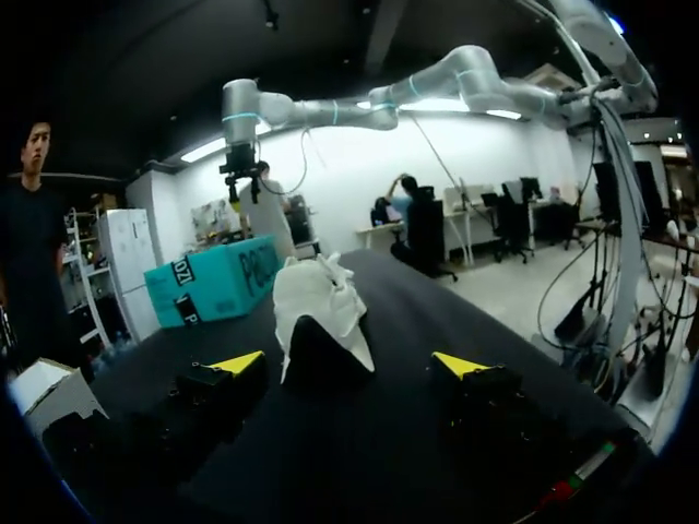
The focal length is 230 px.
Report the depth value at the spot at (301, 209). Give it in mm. 2776 mm
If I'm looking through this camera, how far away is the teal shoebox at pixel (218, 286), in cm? 43.5 cm
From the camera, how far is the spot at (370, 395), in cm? 17.8 cm
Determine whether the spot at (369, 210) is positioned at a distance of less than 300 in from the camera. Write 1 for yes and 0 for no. 1
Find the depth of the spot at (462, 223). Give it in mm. 3076 mm
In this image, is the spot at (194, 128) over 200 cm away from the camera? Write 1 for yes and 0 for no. 1
